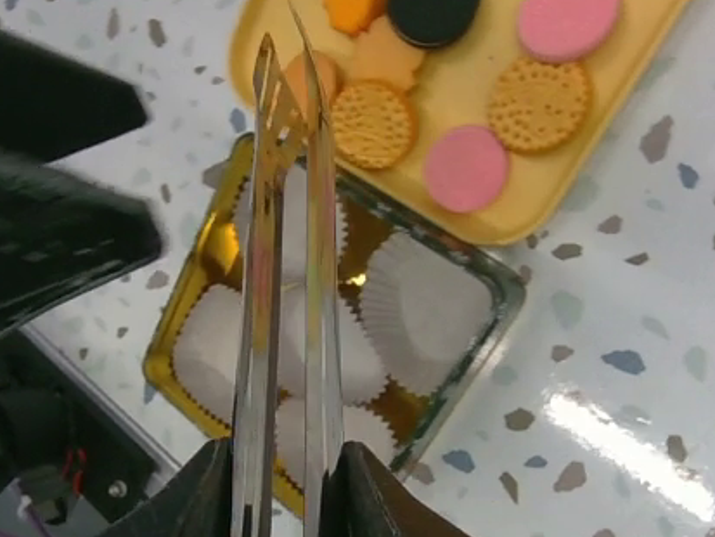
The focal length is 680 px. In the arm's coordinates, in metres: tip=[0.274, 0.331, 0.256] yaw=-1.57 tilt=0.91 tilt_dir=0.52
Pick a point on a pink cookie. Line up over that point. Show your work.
Pink cookie: pixel (566, 16)
Spot straight below the gripper: (543, 359)
Offset right in the image ≈ 0.009 m
Offset up in the image ≈ 0.160 m
Image right, in the arm's axes = (cos(yaw), sin(yaw)) = (cos(-1.57), sin(-1.57)) = (0.001, -1.000)
Image up, in the arm's axes = (-sin(yaw), cos(yaw)) = (1.000, 0.001)
Move = offset right × image right + offset up × image up = 0.009 × (0.001, -1.000) + 0.160 × (1.000, 0.001) = (0.160, -0.009) m
Goal = tip + move = (0.274, 0.331) + (0.160, -0.009) = (0.434, 0.322) m
Length of the move = √(0.160² + (-0.009)²) = 0.160 m
Lined up already (within 0.02 m)? 0.160 ≥ 0.02, so no
